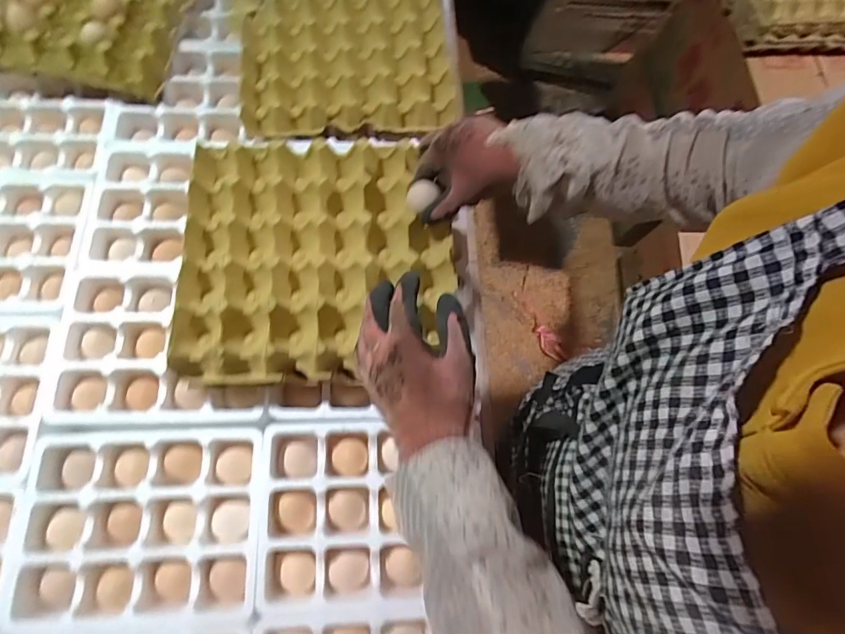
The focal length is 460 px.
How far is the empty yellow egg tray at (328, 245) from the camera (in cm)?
51.6
